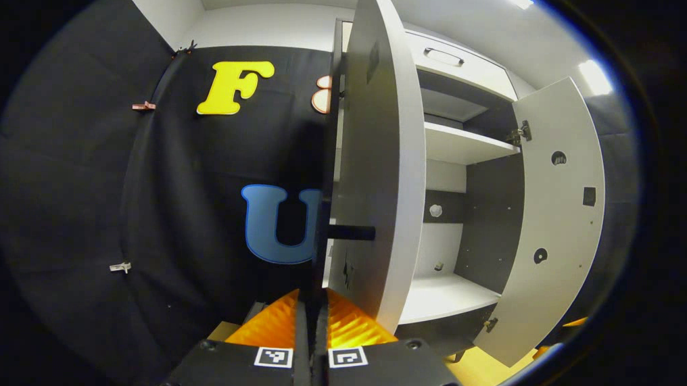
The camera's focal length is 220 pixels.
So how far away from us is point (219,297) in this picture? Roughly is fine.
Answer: Point (219,297) sits about 59 centimetres away.
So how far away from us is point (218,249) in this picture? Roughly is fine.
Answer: Point (218,249) sits about 60 centimetres away.
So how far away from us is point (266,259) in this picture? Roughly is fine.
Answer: Point (266,259) sits about 63 centimetres away.
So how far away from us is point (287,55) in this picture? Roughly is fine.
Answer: Point (287,55) sits about 69 centimetres away.
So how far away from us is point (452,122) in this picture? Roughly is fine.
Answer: Point (452,122) sits about 59 centimetres away.
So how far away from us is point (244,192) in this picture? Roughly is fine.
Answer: Point (244,192) sits about 63 centimetres away.
